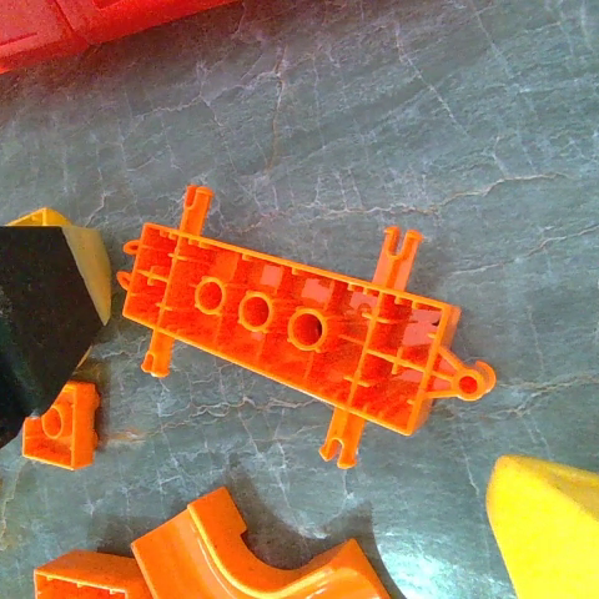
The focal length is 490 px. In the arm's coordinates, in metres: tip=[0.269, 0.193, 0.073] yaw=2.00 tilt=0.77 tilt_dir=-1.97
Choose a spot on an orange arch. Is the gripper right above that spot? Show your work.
Orange arch: at (250, 554)
Spot straight below the gripper: (322, 444)
Error right in the picture ≈ -0.030 m
Error up in the picture ≈ -0.040 m
Picture right, in the arm's axes = (cos(yaw), sin(yaw)) = (cos(2.00), sin(2.00)) = (-0.416, 0.909)
Picture up, in the arm's axes = (-sin(yaw), cos(yaw)) = (-0.909, -0.416)
Move = error right · picture right + error up · picture up = -0.030 · (-0.416, 0.909) + (-0.040) · (-0.909, -0.416) = (0.049, -0.011) m
New position = tip + move = (0.269, 0.193) + (0.049, -0.011) = (0.318, 0.182) m
Length of the move = √(0.049² + (-0.011)²) = 0.050 m
Lined up (within 0.02 m)? 0.050 ≥ 0.02, so no
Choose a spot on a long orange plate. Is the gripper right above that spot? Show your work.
Long orange plate: at (293, 327)
Spot straight below the gripper: (322, 444)
Error right in the picture ≈ -0.006 m
Error up in the picture ≈ 0.029 m
Picture right, in the arm's axes = (cos(yaw), sin(yaw)) = (cos(2.00), sin(2.00)) = (-0.416, 0.909)
Picture up, in the arm's axes = (-sin(yaw), cos(yaw)) = (-0.909, -0.416)
Move = error right · picture right + error up · picture up = -0.006 · (-0.416, 0.909) + 0.029 · (-0.909, -0.416) = (-0.024, -0.018) m
New position = tip + move = (0.269, 0.193) + (-0.024, -0.018) = (0.245, 0.175) m
Length of the move = √((-0.024)² + (-0.018)²) = 0.030 m
Lined up (within 0.02 m)? 0.030 ≥ 0.02, so no
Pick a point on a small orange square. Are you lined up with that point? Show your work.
Small orange square: at (64, 426)
Spot straight below the gripper: (322, 444)
Error right in the picture ≈ -0.110 m
Error up in the picture ≈ -0.008 m (as if seen from straight overhead; perspective puts the point's pixel above the landing spot)
Picture right, in the arm's axes = (cos(yaw), sin(yaw)) = (cos(2.00), sin(2.00)) = (-0.416, 0.909)
Picture up, in the arm's axes = (-sin(yaw), cos(yaw)) = (-0.909, -0.416)
Move = error right · picture right + error up · picture up = -0.110 · (-0.416, 0.909) + (-0.008) · (-0.909, -0.416) = (0.053, -0.097) m
New position = tip + move = (0.269, 0.193) + (0.053, -0.097) = (0.322, 0.096) m
Length of the move = √(0.053² + (-0.097)²) = 0.111 m
Lined up (within 0.02 m)? 0.111 ≥ 0.02, so no
